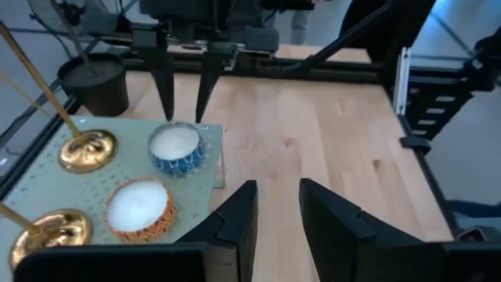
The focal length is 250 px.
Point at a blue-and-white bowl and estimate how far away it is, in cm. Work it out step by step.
Position in the image: (174, 159)
Edge pixels: (148, 149), (204, 149)
Size in the image = 204 - 148 = 56 px
Physical size ≈ 6.1 cm
Distance = focal length × physical size / size in the image = 250 × 6.1 / 56 = 27.2 cm
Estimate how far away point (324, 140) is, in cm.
52.0
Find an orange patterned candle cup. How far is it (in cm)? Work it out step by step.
Position in the image: (139, 215)
Edge pixels: (106, 209), (175, 209)
Size in the image = 175 - 106 = 69 px
Physical size ≈ 6.2 cm
Distance = focal length × physical size / size in the image = 250 × 6.2 / 69 = 22.5 cm
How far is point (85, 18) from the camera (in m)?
0.22
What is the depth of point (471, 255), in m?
0.04
